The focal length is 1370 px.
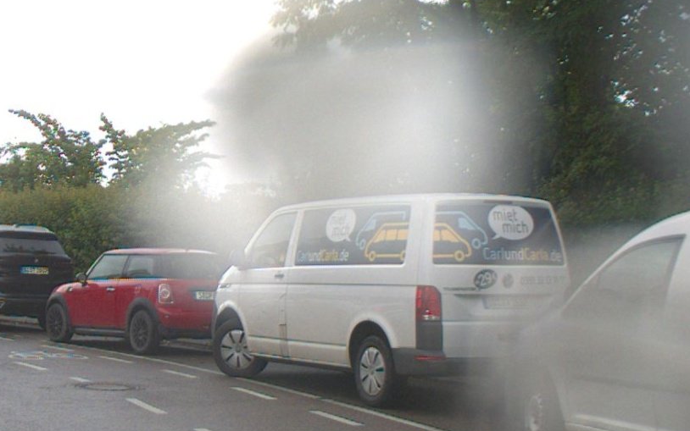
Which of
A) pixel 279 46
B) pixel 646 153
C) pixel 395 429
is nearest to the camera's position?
pixel 395 429

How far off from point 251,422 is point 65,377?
419 cm

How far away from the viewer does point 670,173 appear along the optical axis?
17241 mm

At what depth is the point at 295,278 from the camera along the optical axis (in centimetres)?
1463

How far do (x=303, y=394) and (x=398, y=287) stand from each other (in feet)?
7.33

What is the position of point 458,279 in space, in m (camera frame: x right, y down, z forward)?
(1.03, 0.56, 12.78)

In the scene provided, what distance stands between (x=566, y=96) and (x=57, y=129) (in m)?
18.0

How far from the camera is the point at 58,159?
35.7 meters

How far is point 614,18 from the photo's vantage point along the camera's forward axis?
58.5ft

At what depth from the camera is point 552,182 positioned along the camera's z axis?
69.2 feet

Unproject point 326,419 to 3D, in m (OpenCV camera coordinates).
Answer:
(-0.17, 1.77, 12.50)

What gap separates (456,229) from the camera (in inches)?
508

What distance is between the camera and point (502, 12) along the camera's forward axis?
880 inches

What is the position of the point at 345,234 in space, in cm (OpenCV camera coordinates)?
(0, 19, 1397)

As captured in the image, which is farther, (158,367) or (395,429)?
(158,367)

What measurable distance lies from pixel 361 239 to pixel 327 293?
0.72m

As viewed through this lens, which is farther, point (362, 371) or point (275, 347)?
point (275, 347)

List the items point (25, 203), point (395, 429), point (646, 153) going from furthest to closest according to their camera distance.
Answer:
point (25, 203) > point (646, 153) > point (395, 429)

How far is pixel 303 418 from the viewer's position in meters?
12.6

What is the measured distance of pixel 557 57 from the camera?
17.7 m

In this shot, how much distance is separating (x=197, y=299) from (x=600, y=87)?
20.1ft

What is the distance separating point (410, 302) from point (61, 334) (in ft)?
29.8

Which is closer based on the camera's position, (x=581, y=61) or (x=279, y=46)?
(x=581, y=61)
